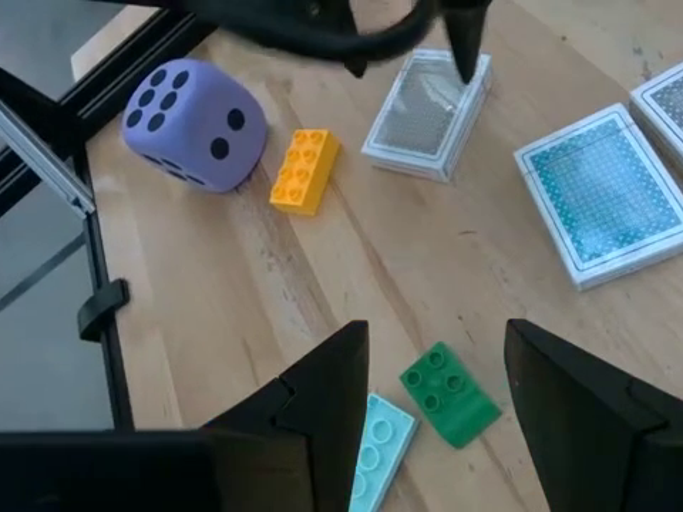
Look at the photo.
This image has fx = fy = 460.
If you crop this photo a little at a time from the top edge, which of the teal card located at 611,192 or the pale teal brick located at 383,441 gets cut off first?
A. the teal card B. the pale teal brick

A

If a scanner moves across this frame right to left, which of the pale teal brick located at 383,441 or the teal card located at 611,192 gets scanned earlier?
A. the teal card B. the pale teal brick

A

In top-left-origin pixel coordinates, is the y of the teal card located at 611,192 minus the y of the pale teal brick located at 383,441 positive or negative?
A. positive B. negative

B

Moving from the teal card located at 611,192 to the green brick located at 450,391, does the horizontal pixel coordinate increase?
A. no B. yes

A

